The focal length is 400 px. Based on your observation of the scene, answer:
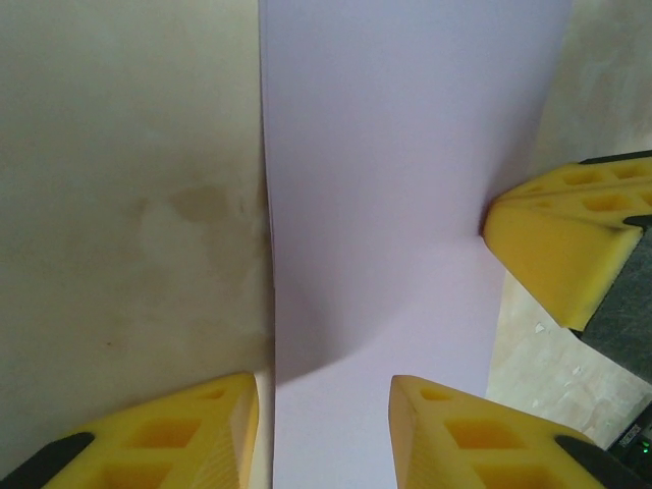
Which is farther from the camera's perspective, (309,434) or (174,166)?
(309,434)

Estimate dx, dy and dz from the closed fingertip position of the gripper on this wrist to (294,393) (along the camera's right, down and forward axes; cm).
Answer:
(-0.7, 0.3, 0.9)

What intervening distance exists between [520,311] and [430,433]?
122 mm

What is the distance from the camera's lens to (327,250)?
95 millimetres

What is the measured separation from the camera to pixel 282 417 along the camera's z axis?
10.3 centimetres

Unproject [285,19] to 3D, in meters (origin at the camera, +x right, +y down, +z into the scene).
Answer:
(-0.006, -0.041, 0.072)

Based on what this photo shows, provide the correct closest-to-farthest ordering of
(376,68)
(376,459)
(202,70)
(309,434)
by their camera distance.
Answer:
(202,70)
(376,68)
(309,434)
(376,459)

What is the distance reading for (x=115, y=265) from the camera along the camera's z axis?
0.068m

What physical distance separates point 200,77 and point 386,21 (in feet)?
0.143

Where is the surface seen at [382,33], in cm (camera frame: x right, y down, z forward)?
(1.4, -4.6, 8.5)

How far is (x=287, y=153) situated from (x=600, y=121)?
0.145 metres

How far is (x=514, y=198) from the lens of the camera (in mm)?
123

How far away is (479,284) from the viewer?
5.52 inches

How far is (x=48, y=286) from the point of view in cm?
6.3

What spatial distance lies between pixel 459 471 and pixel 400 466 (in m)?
0.033

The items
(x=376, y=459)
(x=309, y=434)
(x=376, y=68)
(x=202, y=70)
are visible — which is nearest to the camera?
(x=202, y=70)

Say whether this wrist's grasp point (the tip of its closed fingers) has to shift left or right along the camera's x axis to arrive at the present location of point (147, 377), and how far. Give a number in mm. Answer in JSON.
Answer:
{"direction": "left", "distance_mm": 34}

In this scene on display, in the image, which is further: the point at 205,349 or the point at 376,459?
the point at 376,459

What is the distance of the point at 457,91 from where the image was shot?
105mm

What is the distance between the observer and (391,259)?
109 millimetres

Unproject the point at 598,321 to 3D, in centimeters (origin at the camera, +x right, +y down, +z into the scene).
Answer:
(7.4, 2.0, 10.5)

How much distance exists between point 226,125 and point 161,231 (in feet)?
0.073

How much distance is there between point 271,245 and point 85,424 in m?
0.048

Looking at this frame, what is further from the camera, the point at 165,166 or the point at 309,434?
the point at 309,434

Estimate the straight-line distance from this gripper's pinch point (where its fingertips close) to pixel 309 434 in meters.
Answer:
0.025

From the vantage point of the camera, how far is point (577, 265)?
0.103 meters

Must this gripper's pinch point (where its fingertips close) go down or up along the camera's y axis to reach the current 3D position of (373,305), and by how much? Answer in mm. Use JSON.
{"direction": "up", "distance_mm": 19}
